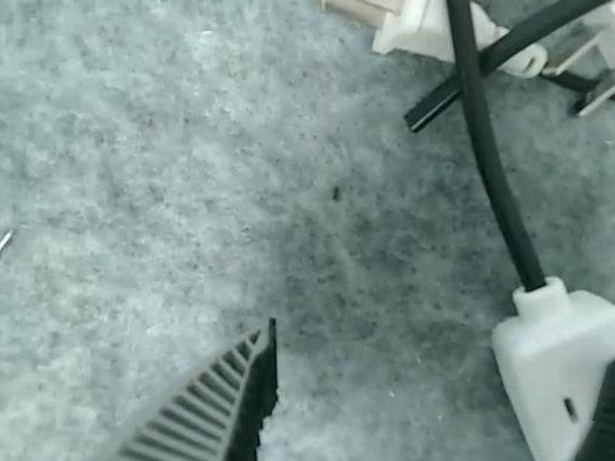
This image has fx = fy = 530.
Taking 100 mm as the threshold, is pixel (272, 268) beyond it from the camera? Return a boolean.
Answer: true
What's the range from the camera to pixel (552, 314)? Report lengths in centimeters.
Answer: 11.6 cm
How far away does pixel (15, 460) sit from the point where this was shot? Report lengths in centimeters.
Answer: 14.2 cm
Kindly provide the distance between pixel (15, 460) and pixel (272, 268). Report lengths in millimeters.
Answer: 85 mm
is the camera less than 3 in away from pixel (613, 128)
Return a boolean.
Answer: false
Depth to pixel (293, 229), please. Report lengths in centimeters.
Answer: 13.5 cm
